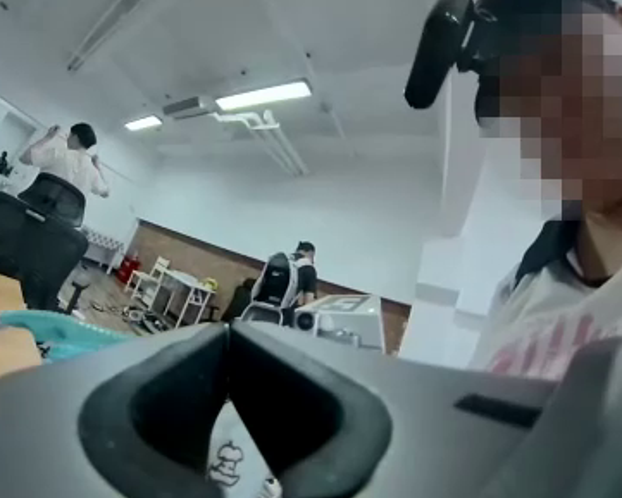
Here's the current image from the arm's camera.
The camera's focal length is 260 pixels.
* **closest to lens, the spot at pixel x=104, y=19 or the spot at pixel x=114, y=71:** spot at pixel x=104, y=19
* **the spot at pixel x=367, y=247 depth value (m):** 3.1
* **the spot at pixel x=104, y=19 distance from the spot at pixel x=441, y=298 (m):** 5.0
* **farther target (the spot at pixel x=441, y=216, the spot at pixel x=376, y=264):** spot at pixel x=376, y=264
